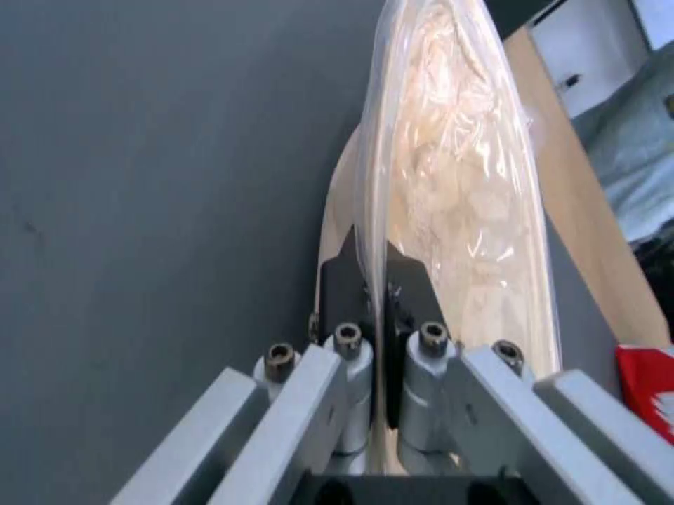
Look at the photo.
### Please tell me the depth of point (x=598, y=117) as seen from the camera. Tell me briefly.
Approximately 1.155m.

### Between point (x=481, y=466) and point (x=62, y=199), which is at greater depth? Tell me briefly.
Point (x=62, y=199) is the more distant one.

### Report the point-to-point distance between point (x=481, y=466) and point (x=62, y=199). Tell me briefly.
approx 0.148m

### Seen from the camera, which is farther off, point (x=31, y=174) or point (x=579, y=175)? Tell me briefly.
It's point (x=579, y=175).

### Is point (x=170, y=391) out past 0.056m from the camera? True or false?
True

